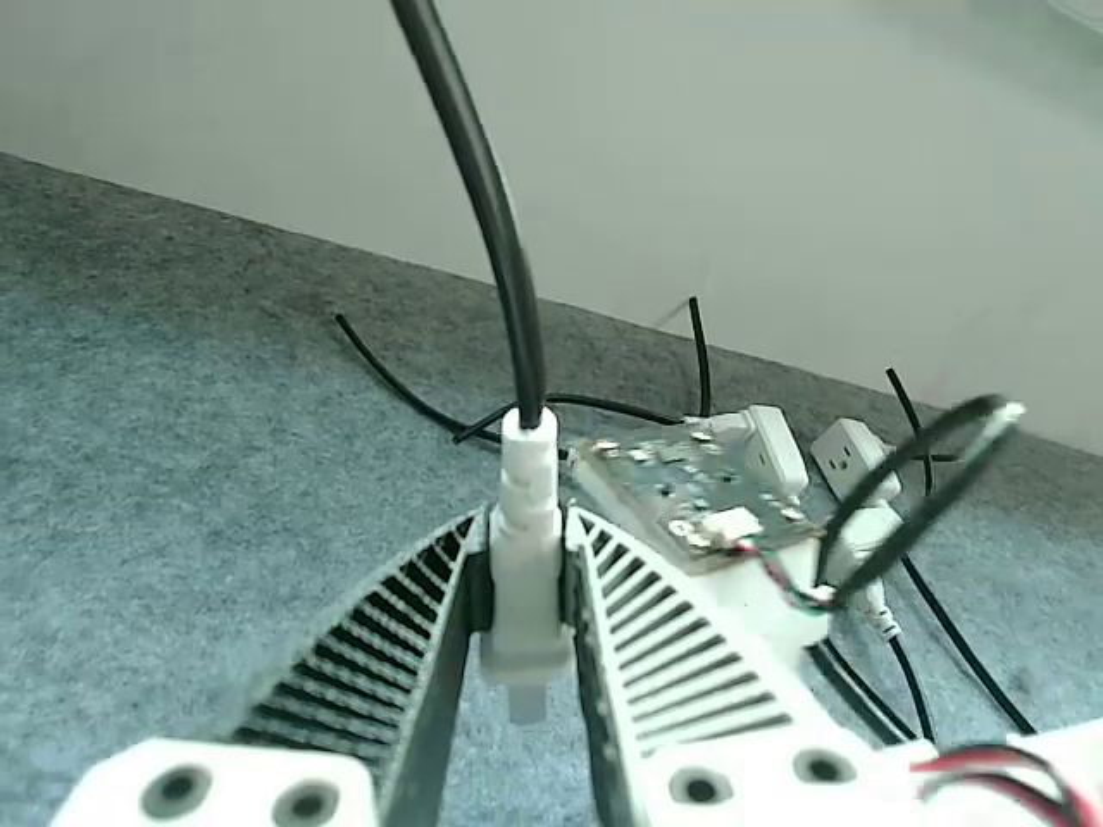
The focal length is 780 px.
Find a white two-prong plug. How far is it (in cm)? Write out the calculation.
Location: (526, 595)
Edges: (490, 565), (559, 565)
Size in the image = 559 − 490 = 69 px
Actual size ≈ 1.1 cm
Depth = focal length × actual size ÷ size in the image = 780 × 1.1 ÷ 69 = 12.4 cm
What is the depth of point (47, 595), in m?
0.230
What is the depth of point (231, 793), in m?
0.070
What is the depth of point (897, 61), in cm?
38.5
